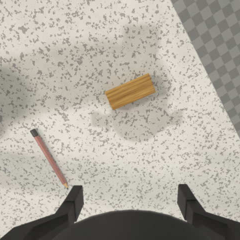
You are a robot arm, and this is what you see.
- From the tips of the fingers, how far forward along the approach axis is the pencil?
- approx. 11 cm
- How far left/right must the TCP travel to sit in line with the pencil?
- 14 cm left
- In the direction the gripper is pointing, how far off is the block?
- approx. 10 cm
